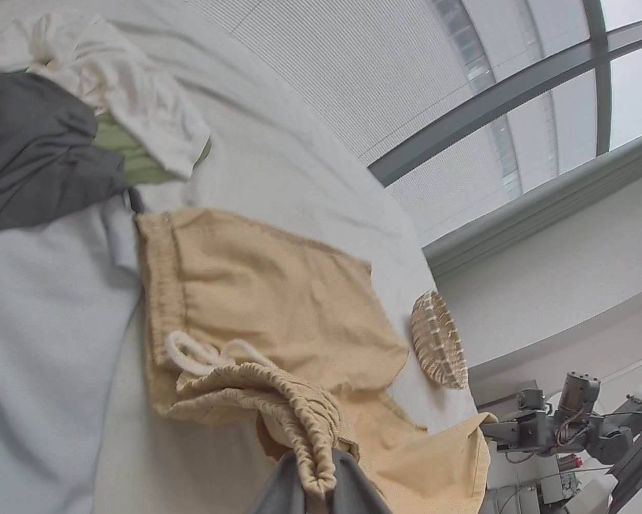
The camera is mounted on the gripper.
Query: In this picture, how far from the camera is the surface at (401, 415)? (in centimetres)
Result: 39.3
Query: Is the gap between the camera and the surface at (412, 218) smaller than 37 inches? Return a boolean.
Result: False
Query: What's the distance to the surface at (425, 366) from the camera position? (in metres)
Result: 0.568
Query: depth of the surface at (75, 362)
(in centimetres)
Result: 12.0
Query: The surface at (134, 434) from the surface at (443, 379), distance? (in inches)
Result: 24.5
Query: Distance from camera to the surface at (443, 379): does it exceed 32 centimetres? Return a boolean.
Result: True
